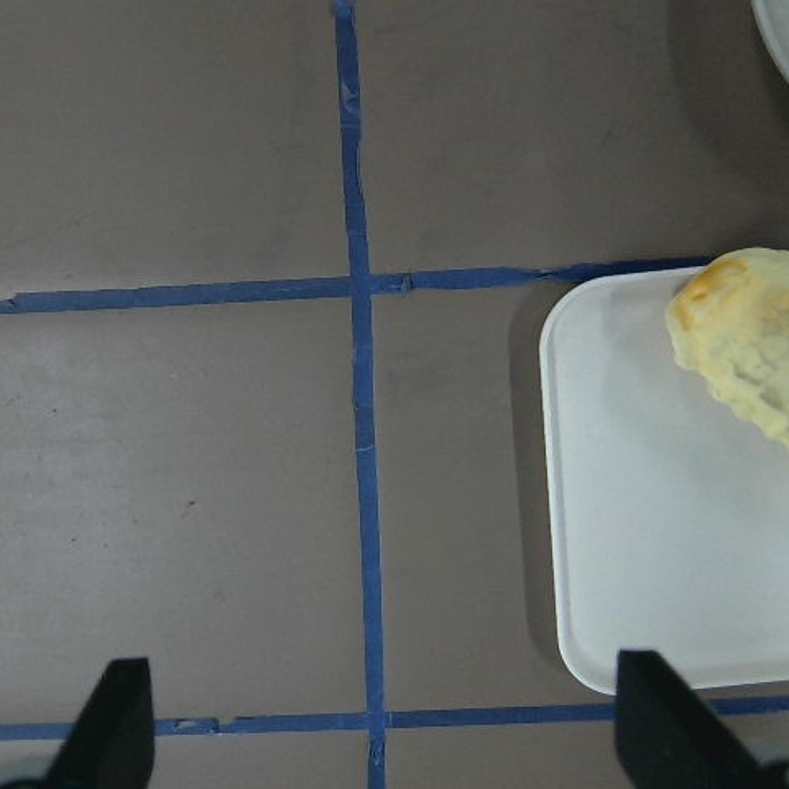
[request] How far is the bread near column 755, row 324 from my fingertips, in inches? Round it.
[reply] 11 inches
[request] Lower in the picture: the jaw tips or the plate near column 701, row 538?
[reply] the jaw tips
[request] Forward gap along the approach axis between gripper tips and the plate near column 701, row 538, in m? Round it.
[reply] 0.24 metres
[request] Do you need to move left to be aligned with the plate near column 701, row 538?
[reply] nope
